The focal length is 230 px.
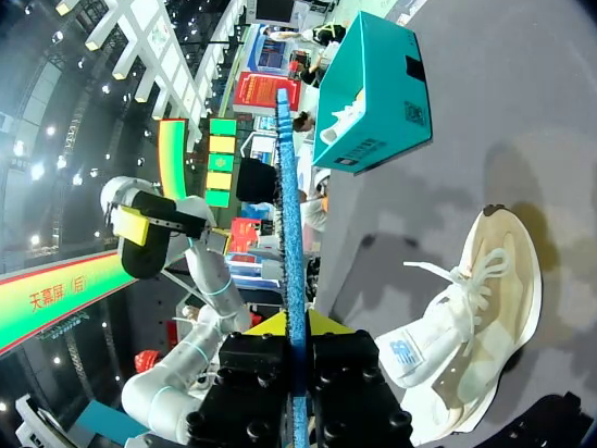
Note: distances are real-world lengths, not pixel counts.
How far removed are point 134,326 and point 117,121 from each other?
607.5 cm

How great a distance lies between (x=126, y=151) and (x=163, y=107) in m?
1.858

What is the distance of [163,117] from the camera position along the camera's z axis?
5998mm

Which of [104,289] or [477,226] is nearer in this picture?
[477,226]

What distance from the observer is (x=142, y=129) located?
5.396m

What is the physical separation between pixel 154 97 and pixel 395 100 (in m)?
7.867

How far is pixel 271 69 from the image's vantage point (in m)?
6.000

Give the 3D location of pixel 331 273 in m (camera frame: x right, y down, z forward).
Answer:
(0.119, 0.180, 0.820)

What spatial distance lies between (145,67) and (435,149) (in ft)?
25.816

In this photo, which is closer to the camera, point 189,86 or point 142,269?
point 142,269

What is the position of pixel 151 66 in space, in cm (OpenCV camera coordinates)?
(-425.3, -461.8, 451.9)

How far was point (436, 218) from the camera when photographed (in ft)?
1.077

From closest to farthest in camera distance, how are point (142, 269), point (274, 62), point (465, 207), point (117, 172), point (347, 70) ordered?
point (142, 269)
point (465, 207)
point (347, 70)
point (117, 172)
point (274, 62)

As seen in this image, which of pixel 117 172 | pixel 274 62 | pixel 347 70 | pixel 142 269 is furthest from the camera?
pixel 274 62

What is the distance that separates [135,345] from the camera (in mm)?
5184

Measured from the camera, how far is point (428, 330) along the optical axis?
162 millimetres

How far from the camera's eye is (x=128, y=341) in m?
4.981

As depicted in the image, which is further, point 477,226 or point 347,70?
point 347,70

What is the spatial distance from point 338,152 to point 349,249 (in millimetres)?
300

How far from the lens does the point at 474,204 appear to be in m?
0.248

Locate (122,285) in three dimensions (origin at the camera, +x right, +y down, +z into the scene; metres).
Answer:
(-4.704, 1.620, 4.676)

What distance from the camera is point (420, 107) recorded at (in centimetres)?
33.5

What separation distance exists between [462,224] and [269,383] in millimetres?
324
